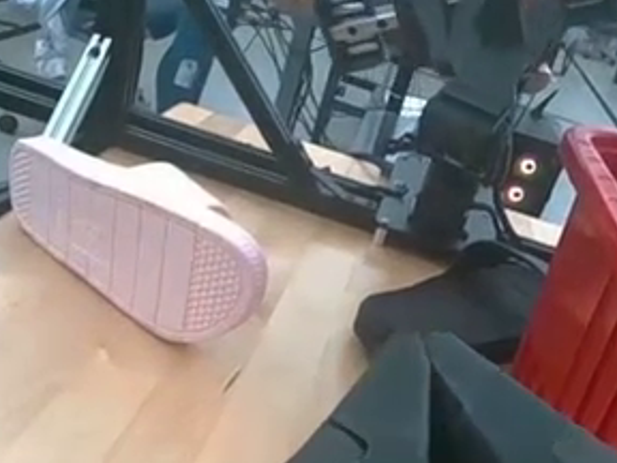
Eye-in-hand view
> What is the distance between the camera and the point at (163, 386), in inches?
17.5
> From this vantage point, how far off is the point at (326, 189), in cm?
72.4
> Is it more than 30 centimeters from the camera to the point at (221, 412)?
yes
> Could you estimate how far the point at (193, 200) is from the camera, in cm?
45.8
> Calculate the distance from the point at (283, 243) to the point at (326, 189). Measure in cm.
10.0
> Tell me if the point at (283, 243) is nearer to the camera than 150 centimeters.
yes
